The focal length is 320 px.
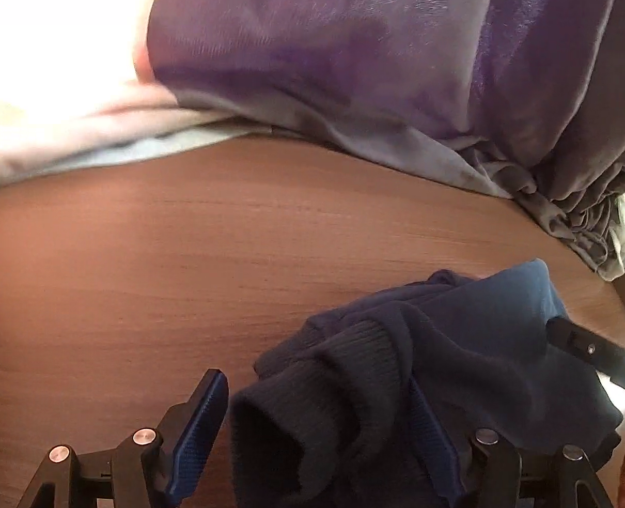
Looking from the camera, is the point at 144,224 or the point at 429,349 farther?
the point at 144,224

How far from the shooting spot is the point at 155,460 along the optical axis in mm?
61

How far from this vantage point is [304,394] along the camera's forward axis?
3.65 inches

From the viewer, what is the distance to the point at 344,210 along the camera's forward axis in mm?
246

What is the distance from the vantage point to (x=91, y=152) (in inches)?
7.68

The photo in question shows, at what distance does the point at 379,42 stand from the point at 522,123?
25.0 cm

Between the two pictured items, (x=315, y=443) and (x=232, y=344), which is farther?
(x=232, y=344)

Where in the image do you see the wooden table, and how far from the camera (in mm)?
(161, 293), 151 mm

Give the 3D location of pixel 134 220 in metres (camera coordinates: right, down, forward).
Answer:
(-0.111, -0.023, 0.176)

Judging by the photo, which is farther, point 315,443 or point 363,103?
point 363,103

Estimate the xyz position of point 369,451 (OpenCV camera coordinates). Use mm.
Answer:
(21, 70, 96)

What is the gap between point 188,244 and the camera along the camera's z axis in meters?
0.18

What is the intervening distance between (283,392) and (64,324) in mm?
118

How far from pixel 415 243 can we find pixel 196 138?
20.3cm

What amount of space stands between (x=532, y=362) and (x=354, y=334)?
12.9cm

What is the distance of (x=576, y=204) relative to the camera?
377 millimetres

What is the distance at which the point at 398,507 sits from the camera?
0.09 m

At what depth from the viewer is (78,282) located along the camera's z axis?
137 millimetres
